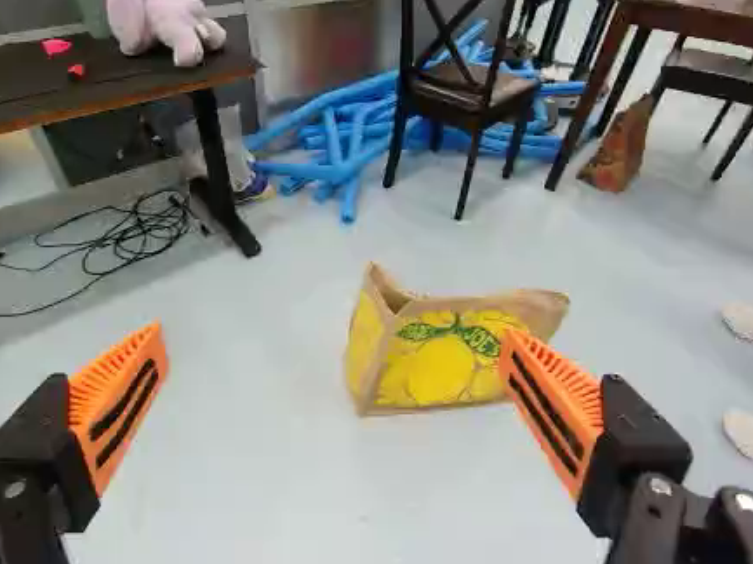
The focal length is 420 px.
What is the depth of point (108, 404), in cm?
13.2
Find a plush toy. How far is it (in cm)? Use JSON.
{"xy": [146, 14], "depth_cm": 109.4}
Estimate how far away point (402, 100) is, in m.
1.590
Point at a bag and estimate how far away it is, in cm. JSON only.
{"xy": [609, 171], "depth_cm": 180.1}
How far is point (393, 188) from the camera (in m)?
1.849
